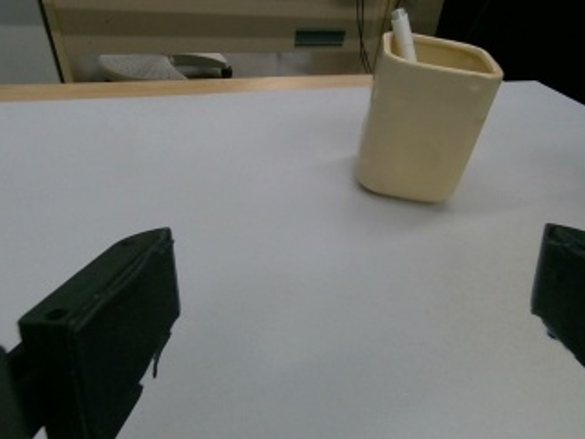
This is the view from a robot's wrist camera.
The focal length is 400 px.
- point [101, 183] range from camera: 30.4 centimetres
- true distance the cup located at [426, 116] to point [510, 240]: 11.8 centimetres
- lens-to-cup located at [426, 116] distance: 27.1 centimetres
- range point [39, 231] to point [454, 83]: 28.4 centimetres
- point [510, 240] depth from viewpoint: 29.6 centimetres
